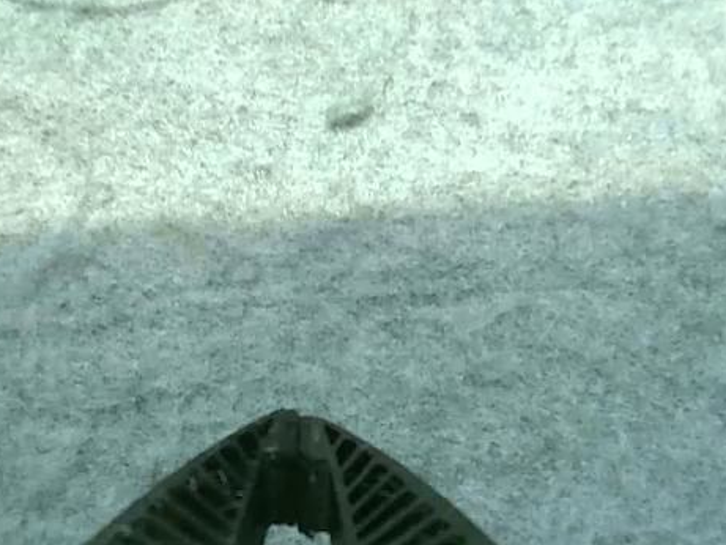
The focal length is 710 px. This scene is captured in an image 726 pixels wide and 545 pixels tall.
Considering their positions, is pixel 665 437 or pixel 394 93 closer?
pixel 665 437

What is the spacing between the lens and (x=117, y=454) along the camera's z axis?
160mm

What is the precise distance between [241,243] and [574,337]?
0.282 feet

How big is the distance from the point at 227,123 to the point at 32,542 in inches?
4.37

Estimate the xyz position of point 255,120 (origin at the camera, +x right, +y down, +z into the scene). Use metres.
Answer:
(-0.028, -0.040, 0.189)

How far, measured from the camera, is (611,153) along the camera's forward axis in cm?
19.3

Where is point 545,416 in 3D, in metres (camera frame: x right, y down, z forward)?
(0.044, 0.034, 0.170)

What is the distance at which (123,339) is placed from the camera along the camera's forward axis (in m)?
0.169

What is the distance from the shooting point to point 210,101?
190 mm

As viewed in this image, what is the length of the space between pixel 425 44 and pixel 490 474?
0.116 meters

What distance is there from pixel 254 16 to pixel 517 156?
0.270ft

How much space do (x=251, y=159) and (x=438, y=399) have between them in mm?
78

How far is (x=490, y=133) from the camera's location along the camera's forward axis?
0.632 ft

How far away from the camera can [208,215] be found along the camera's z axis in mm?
180

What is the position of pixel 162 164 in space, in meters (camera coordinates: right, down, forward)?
(-0.052, -0.028, 0.184)

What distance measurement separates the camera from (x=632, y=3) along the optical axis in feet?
0.685

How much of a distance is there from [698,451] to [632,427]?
0.053 ft

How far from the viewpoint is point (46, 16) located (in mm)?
196

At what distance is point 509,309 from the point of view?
177 millimetres

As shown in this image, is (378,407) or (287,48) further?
(287,48)

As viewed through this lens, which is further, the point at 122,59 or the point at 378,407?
the point at 122,59
